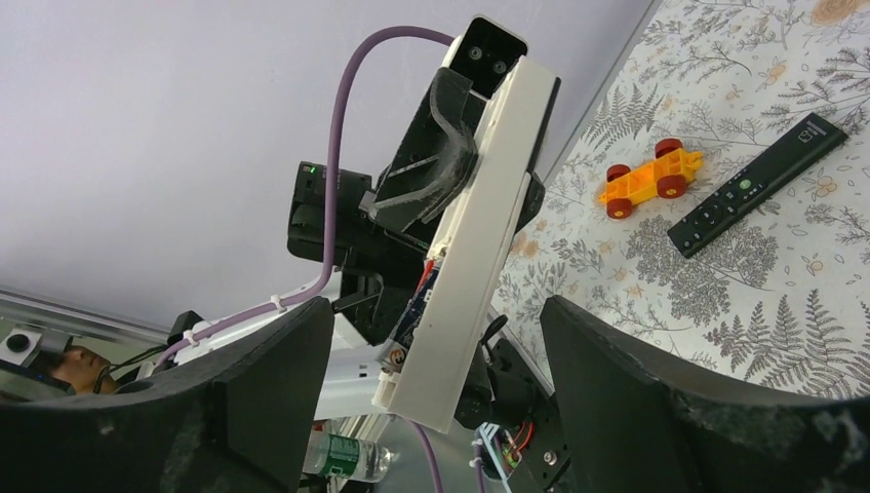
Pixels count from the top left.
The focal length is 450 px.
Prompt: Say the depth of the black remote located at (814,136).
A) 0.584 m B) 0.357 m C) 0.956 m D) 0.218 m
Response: B

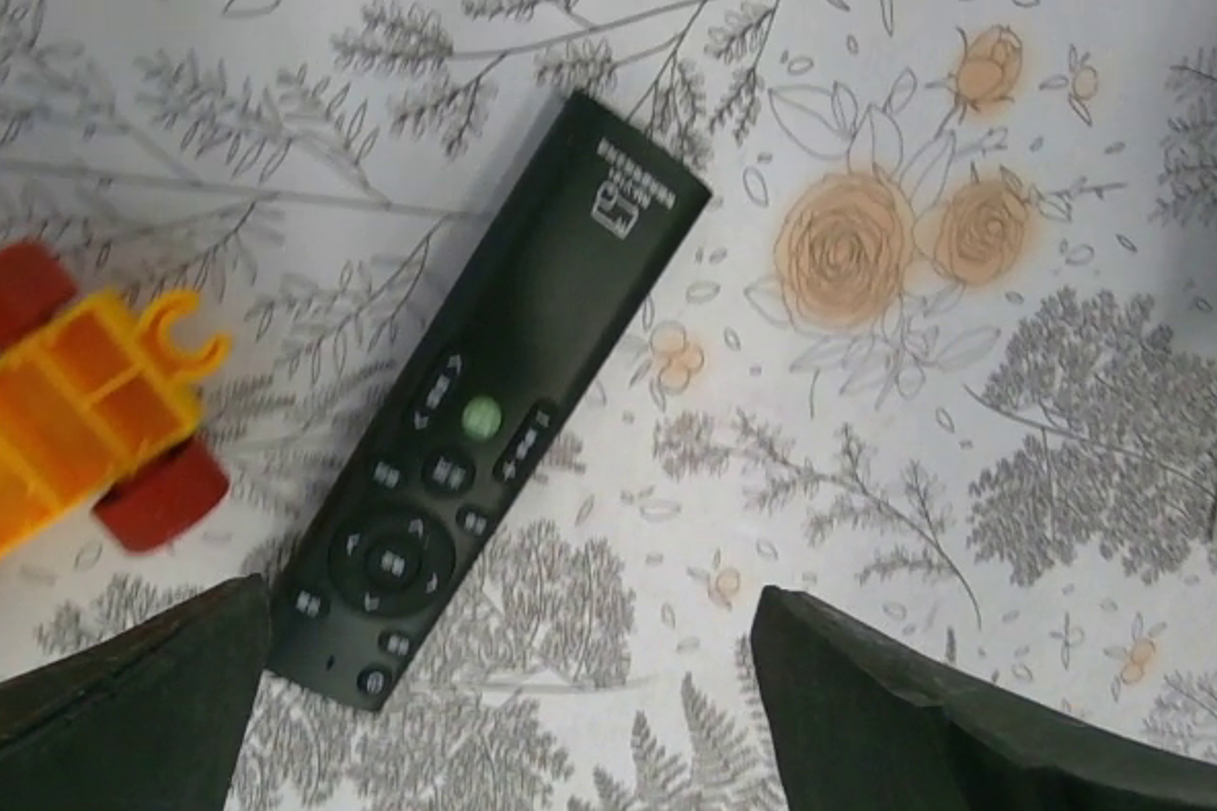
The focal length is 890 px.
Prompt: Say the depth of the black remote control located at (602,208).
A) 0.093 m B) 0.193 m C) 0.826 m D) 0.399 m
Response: B

